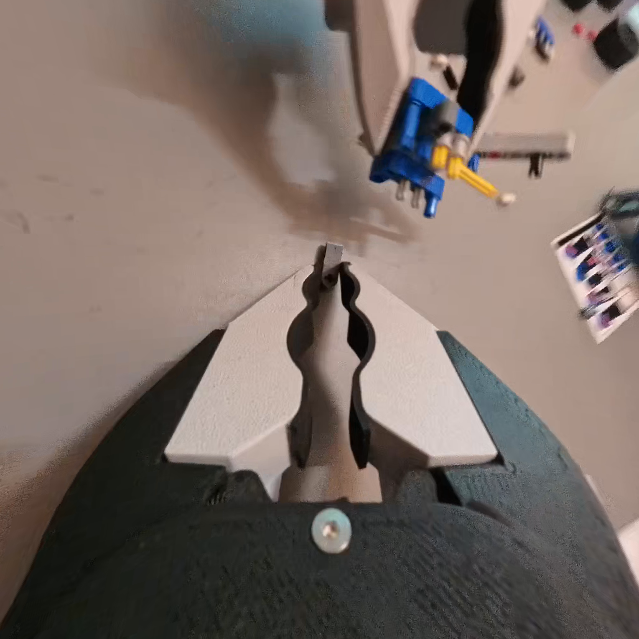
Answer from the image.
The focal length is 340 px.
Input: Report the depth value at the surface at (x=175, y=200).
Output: around 0.14m
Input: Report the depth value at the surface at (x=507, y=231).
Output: around 0.21m
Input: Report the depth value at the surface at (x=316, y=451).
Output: around 0.14m
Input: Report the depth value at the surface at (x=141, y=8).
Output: around 0.14m
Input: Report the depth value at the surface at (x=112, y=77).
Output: around 0.13m
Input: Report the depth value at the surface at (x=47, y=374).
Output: around 0.11m
